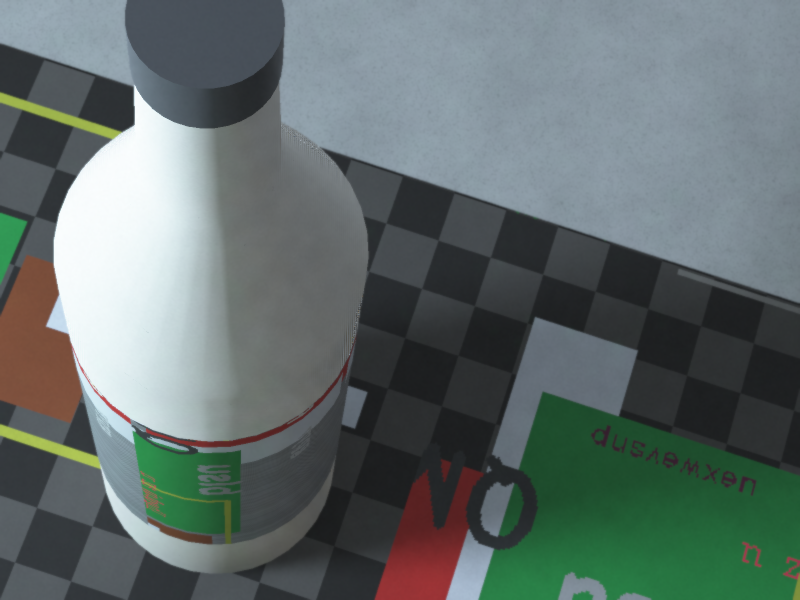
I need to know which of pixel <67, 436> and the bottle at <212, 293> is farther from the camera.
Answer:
Pixel <67, 436>
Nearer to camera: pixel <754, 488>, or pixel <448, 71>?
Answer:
Pixel <754, 488>
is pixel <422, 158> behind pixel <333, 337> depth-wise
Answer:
Yes
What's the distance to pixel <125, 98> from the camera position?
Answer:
Approximately 0.693 m
